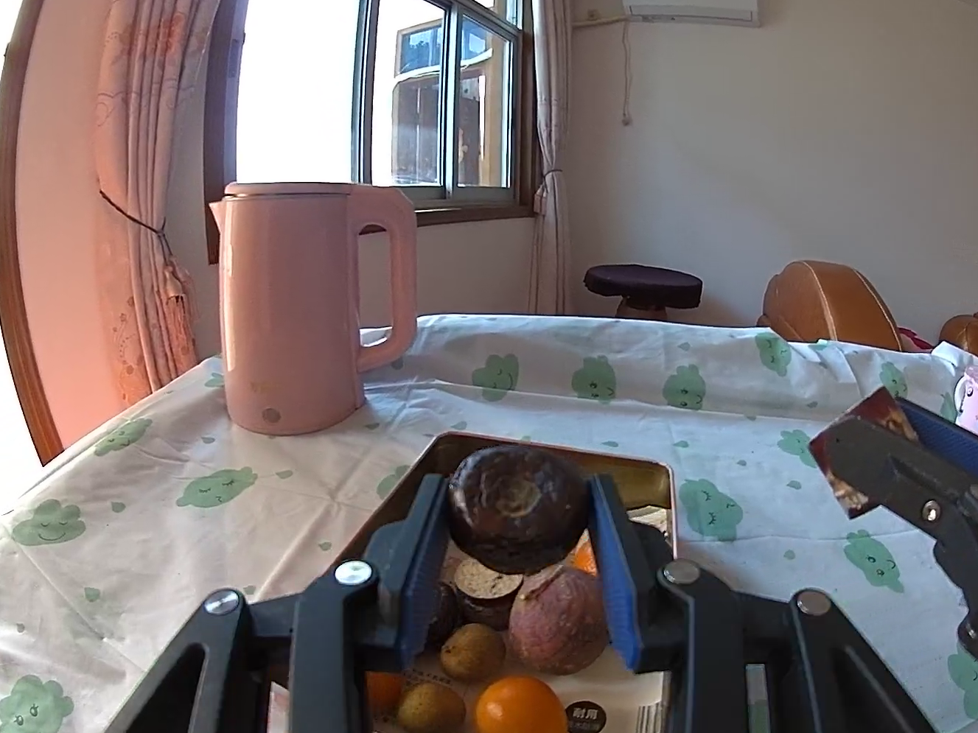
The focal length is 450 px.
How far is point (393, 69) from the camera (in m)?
1.375
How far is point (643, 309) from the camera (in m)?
2.131
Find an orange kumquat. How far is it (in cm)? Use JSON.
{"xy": [520, 720], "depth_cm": 12.7}
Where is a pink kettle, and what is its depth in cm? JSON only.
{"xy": [301, 303], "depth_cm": 33.9}
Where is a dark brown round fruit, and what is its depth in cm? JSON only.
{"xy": [517, 507], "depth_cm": 10.4}
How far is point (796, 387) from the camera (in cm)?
41.8
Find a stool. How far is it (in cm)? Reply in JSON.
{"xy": [640, 286], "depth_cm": 201.8}
